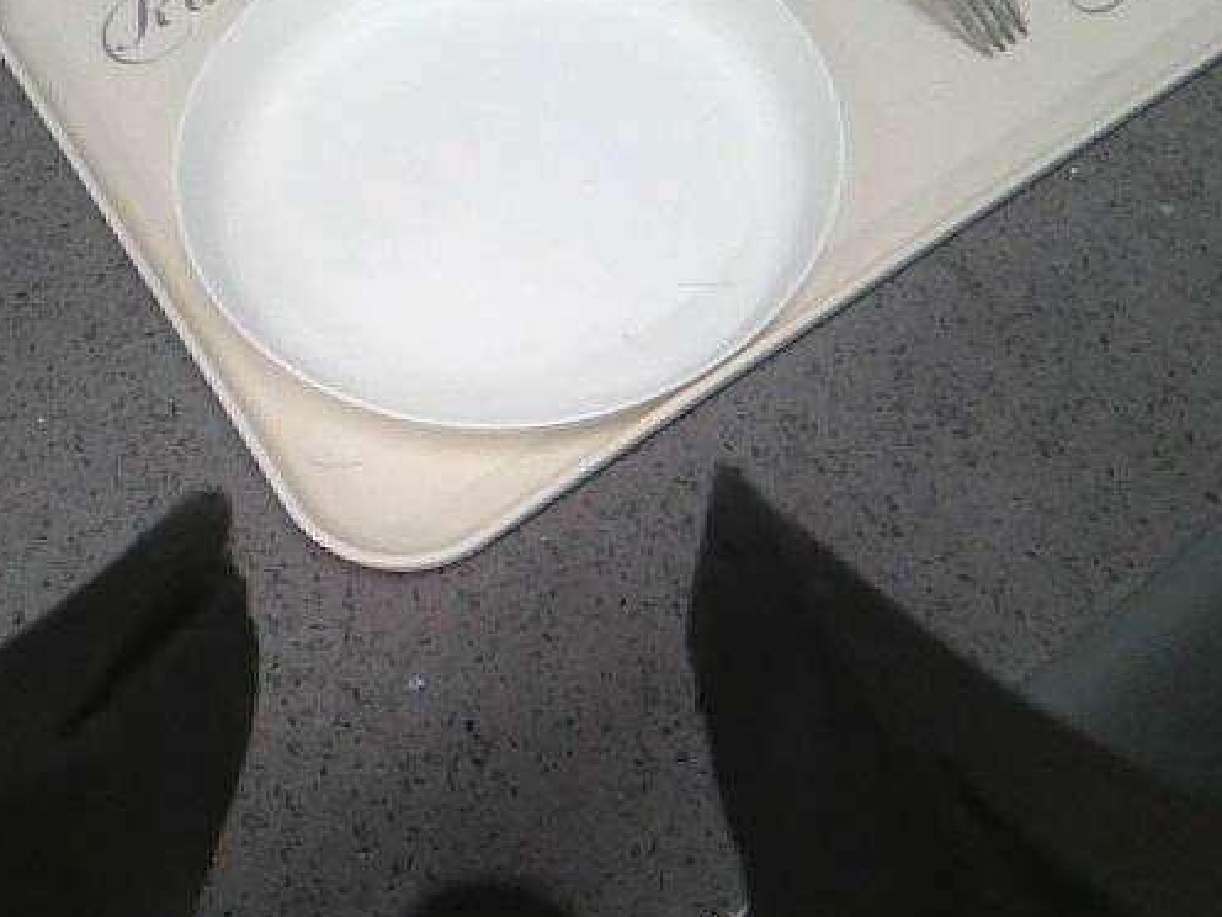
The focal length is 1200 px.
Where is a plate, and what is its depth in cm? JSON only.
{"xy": [511, 158], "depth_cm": 35.3}
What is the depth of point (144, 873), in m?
0.089
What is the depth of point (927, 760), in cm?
7.5
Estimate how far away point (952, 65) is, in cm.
36.3
